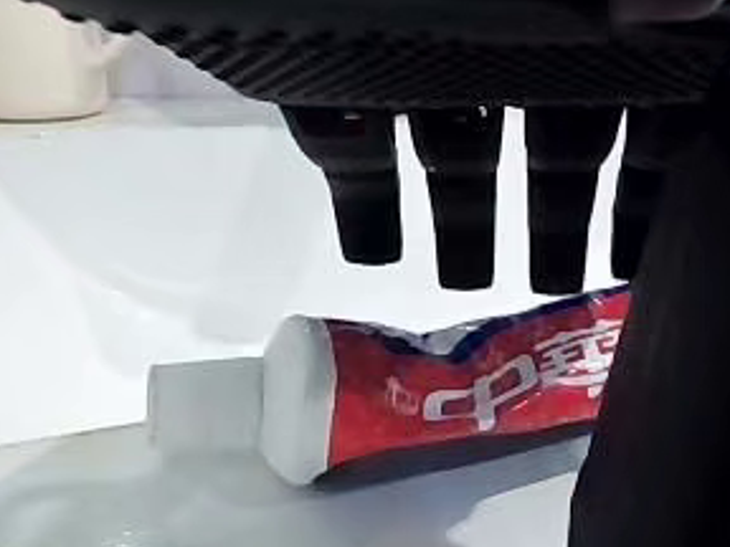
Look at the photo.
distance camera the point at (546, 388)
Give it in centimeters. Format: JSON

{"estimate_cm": 14.0}

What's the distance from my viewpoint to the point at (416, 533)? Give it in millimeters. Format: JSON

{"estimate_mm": 139}

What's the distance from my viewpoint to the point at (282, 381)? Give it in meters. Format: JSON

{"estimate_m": 0.142}

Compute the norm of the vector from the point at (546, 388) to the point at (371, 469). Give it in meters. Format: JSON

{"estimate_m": 0.039}

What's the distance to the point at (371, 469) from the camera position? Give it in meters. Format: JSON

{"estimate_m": 0.154}

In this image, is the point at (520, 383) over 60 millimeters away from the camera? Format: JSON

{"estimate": true}

